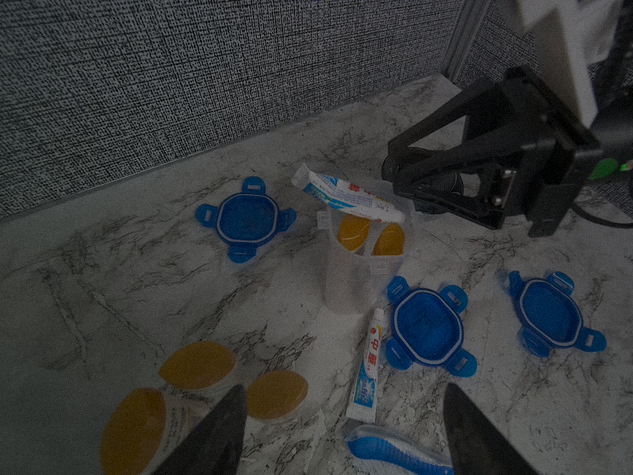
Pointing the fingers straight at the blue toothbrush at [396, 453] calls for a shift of 5 centimetres right and 18 centimetres down.
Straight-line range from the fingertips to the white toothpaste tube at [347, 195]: 14 centimetres.
